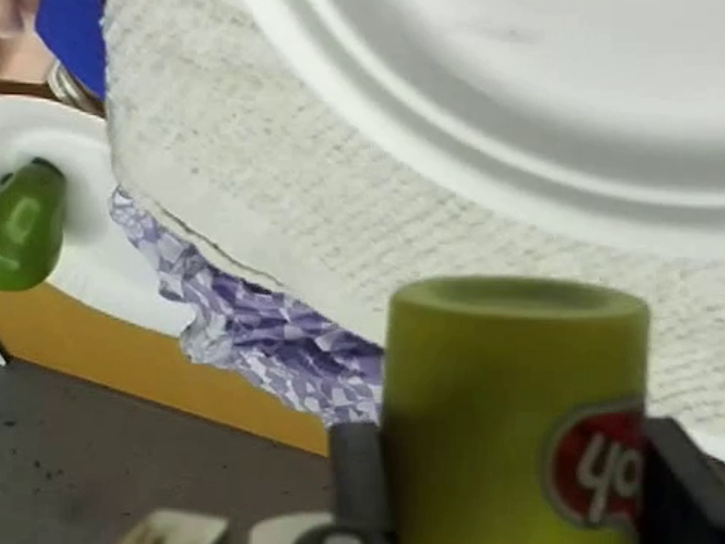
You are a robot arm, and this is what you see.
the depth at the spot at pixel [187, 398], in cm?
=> Roughly 83.6 cm.
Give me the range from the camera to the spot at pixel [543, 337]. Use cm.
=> Close to 15.0 cm.
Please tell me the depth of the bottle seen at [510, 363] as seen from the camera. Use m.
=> It's about 0.150 m away.
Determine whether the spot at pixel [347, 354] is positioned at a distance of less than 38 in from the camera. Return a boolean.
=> True
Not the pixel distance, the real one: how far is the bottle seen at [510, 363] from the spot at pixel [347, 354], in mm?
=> Close to 359 mm.
